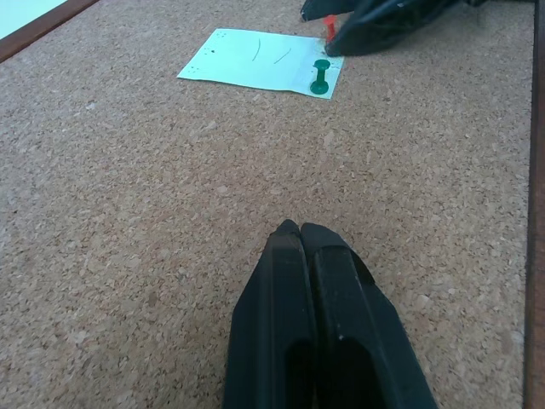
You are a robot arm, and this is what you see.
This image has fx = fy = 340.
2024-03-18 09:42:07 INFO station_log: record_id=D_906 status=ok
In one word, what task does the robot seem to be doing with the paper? Pinning
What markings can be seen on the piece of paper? It has a few short, thin pen strokes.
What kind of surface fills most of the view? It is a speckled brown cork board.
Between the point at <106, 112> and the point at <52, 355>, what's closest to the camera? the point at <52, 355>
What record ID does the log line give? The log line gives the record ID D_906.
